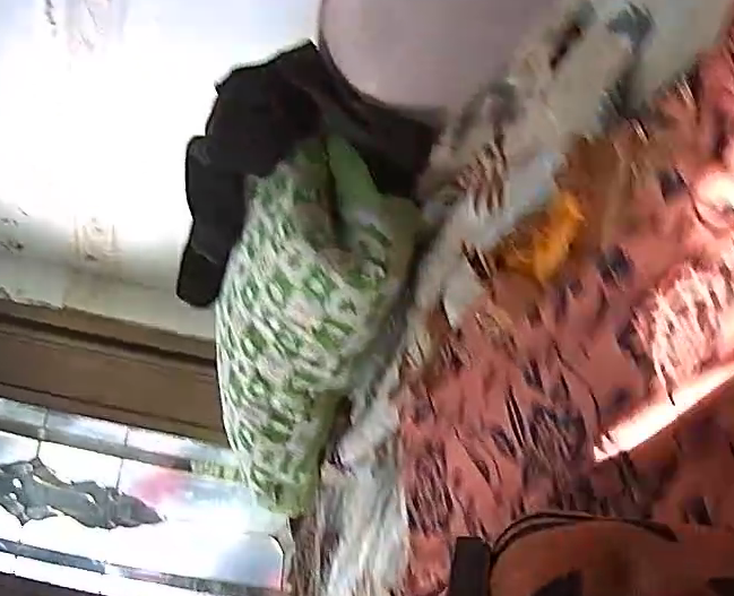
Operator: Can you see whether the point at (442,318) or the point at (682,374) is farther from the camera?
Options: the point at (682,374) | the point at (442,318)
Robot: the point at (442,318)
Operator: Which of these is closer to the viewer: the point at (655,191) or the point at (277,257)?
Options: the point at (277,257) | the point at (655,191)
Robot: the point at (655,191)
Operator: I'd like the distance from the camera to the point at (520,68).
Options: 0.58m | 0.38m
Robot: 0.58m
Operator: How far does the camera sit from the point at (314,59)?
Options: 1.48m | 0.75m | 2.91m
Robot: 0.75m
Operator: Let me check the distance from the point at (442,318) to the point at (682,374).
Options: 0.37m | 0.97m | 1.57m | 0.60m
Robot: 0.37m
